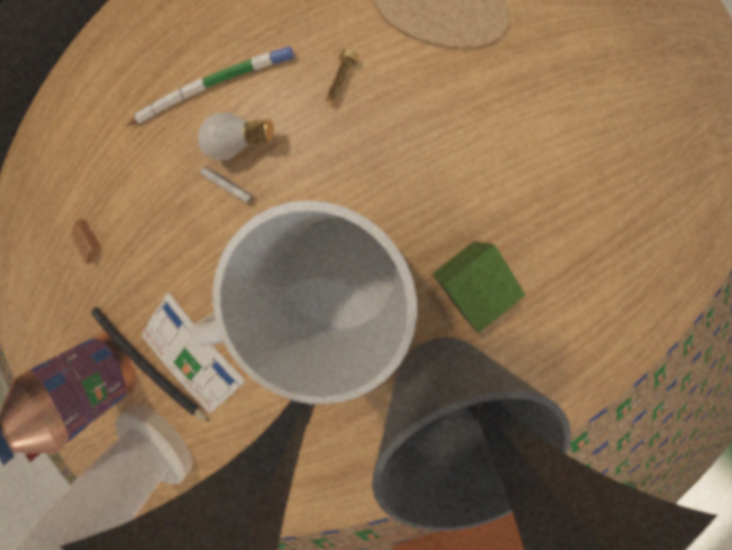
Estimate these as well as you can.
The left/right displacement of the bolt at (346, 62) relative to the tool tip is 25 millimeters left.
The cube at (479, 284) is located 64 millimeters from the end effector's fingertips.
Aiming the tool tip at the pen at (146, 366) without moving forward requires 192 millimeters left and 31 millimeters down.
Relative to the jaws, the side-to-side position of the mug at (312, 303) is 44 millimeters left.
